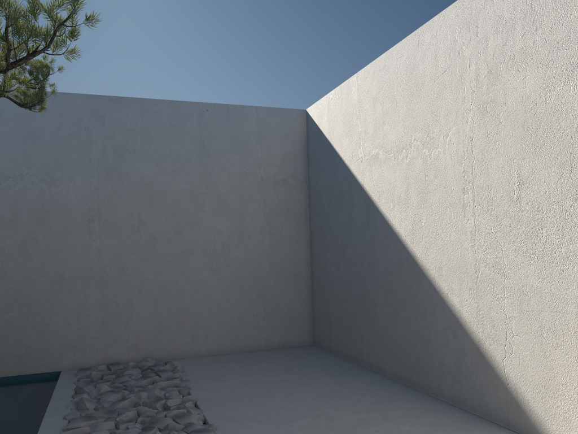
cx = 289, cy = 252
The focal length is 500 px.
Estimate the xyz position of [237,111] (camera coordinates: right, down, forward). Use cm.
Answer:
(-57, -158, 556)

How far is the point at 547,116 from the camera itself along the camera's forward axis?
8.84ft

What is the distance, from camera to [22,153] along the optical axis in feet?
15.8

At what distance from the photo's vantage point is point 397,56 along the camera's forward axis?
4.03 metres

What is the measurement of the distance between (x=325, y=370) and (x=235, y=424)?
1498 mm

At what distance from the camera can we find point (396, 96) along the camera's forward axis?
160 inches

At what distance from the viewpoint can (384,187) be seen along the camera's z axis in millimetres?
4278

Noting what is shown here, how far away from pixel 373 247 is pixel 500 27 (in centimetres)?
204

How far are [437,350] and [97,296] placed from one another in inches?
132

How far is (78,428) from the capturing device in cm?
321

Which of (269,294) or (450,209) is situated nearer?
(450,209)

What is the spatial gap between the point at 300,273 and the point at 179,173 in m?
1.77

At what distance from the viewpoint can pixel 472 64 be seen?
322 cm

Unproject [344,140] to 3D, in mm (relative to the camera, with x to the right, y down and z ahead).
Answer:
(546, -1119, 4955)

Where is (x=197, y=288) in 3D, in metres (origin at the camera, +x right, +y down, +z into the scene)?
(-0.99, 0.38, 5.40)

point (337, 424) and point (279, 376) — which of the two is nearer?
point (337, 424)

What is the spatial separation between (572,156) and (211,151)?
12.3 ft

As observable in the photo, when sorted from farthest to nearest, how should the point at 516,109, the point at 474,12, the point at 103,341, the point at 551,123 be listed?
the point at 103,341 > the point at 474,12 > the point at 516,109 > the point at 551,123

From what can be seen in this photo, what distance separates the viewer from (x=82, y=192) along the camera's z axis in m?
5.01

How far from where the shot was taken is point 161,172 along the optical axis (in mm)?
5273

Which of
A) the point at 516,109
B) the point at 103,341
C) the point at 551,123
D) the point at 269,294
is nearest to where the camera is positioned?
the point at 551,123

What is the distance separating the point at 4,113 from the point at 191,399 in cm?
330

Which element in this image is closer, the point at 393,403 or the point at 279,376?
the point at 393,403
